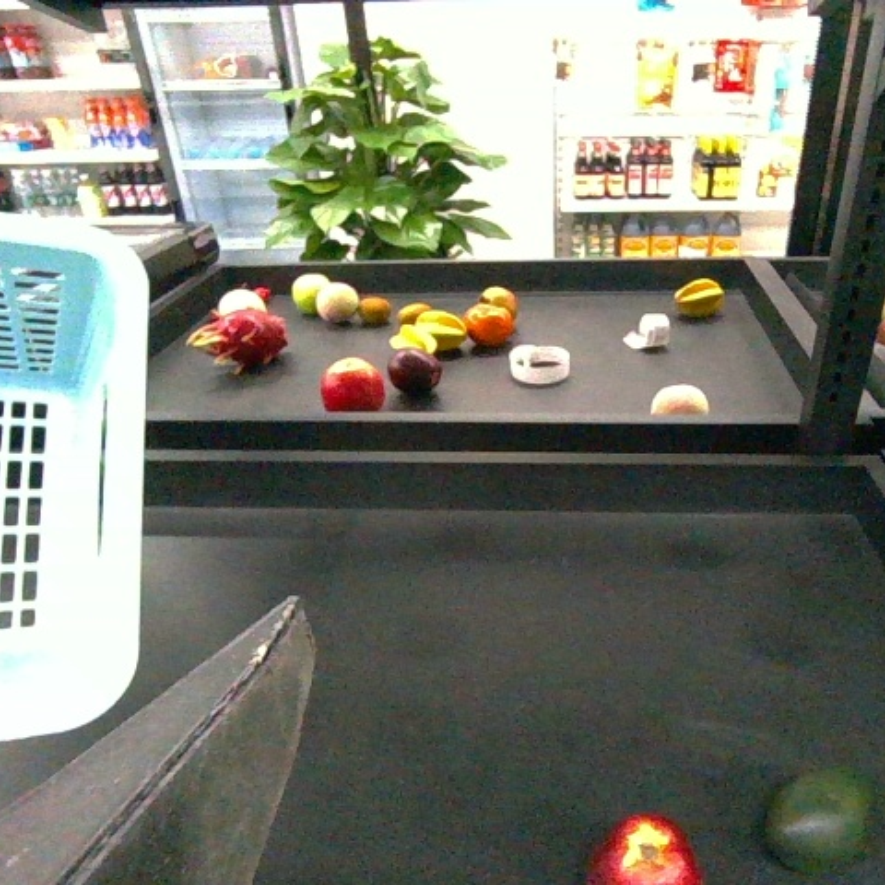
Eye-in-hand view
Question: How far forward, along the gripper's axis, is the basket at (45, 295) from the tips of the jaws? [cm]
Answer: 33 cm

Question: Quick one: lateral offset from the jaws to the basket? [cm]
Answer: left by 29 cm

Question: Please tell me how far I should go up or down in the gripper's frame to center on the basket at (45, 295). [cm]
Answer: down by 6 cm

